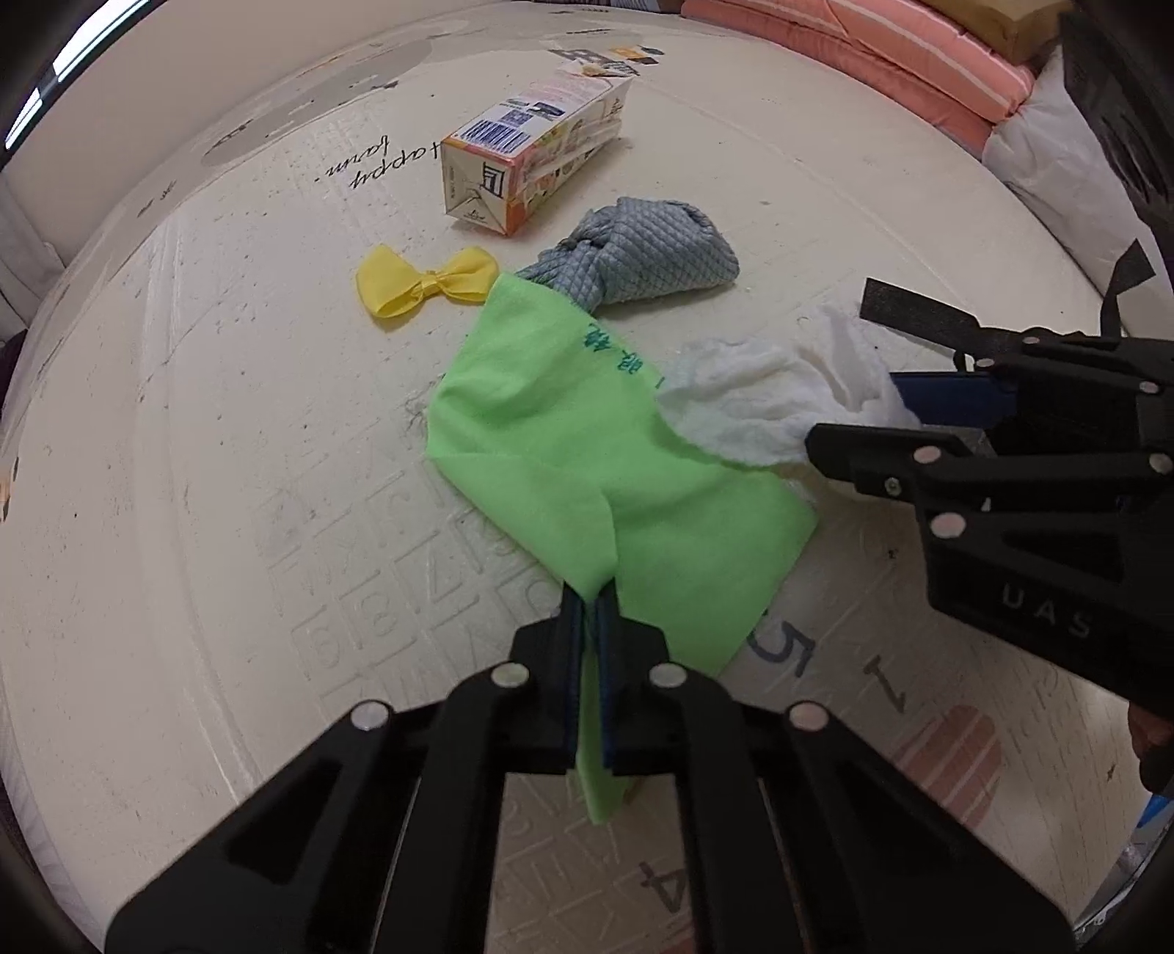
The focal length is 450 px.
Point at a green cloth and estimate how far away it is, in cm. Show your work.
Pixel: (587, 439)
Endpoints: (538, 559), (659, 415)
Apparent span = √((659 − 538)² + (559 − 415)²) = 188 px
Actual span ≈ 5.8 cm
Distance = focal length × actual span / apparent span = 450 × 5.8 / 188 = 13.9 cm
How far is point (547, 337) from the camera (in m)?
0.14
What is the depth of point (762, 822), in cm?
4.3
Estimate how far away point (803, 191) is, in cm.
20.1
